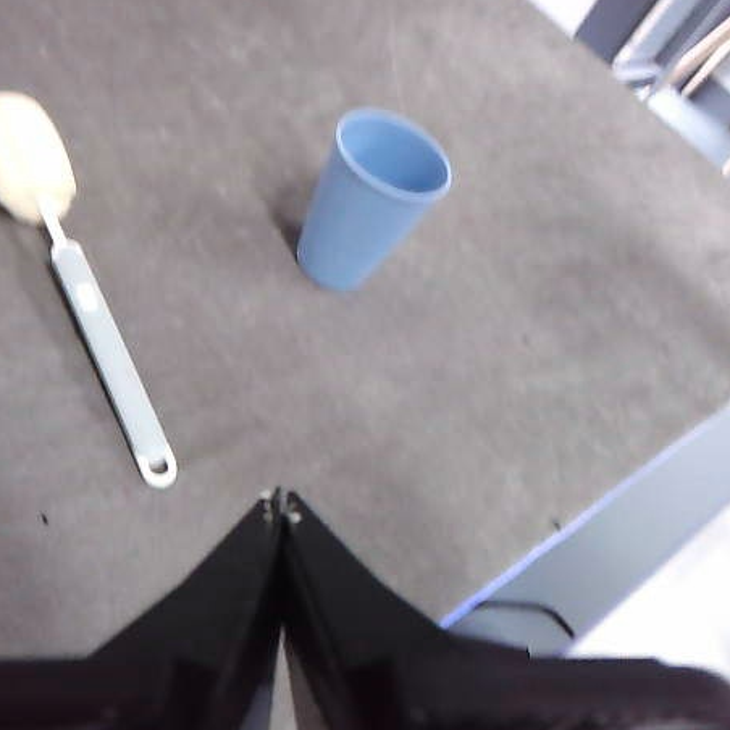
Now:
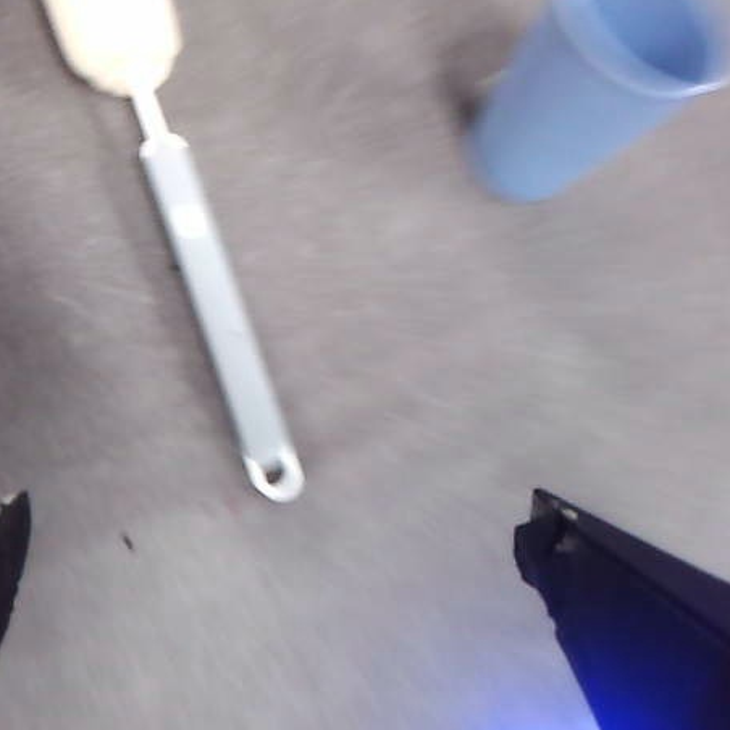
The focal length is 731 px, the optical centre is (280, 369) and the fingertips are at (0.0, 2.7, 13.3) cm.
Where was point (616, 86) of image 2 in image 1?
[379, 192]
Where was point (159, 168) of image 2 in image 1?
[63, 264]
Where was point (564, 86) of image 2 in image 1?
[348, 198]
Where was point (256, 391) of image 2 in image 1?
[143, 411]
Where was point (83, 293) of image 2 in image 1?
[6, 351]
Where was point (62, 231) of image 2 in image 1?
out of view
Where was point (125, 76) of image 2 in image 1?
[36, 204]
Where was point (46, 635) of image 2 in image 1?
out of view
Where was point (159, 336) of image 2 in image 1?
[66, 379]
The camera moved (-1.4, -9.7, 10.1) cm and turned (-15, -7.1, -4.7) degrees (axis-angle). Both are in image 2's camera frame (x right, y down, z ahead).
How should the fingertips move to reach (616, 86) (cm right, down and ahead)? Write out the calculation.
Match in image 1: (379, 192)
Lens distortion: small
With the camera's turn undone = (379, 192) rotated by (15, 7.1, 4.7) degrees = (515, -24)
Parallax in y = -24 - 86 = -110 px
Pixels from centre = -24 - 369 = -393 px
Depth = (focal length * move down - pixels from centre * move ahead) / parallax = (731 * (-9.7) - (-393) * 10.1) / (-110) = (-7090.7 - (-3969.3)) / (-110) = -3121.4 / (-110) = 28.4 cm
Right of the camera ≈ 12.9 cm
Down from the camera ≈ -10.9 cm
Offset = (right, down, depth) - fingertips = (12.9, -10.9, 28.4) - (0.0, 2.7, 13.3) = (12.9, -13.6, 15.1) cm
Would the fingertips close on that exact spot? no
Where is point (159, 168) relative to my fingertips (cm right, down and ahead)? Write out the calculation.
Match in image 1: (63, 264)
Lens distortion: small
With the camera's turn undone = (63, 264) rotated by (15, 7.1, 4.7) degrees = (164, 47)
Parallax in y = 47 - 168 = -121 px
Pixels from centre = 47 - 369 = -322 px
Depth = (focal length * move down - pixels from centre * move ahead) / parallax = (731 * (-9.7) - (-322) * 10.1) / (-121) = (-7090.7 - (-3252.2)) / (-121) = -3838.5 / (-121) = 31.7 cm
Right of the camera = (x - centre x) * depth / focal length = (159 - 280) * 31.7 / 731 = -5.2 cm
Down from the camera = (y - centre y) * depth / focal length = (168 - 369) * 31.7 / 731 = -8.7 cm
Offset = (right, down, depth) - fingertips = (-5.2, -8.7, 31.7) - (0.0, 2.7, 13.3) = (-5.2, -11.4, 18.4) cm
Would the fingertips close on that exact spot? no
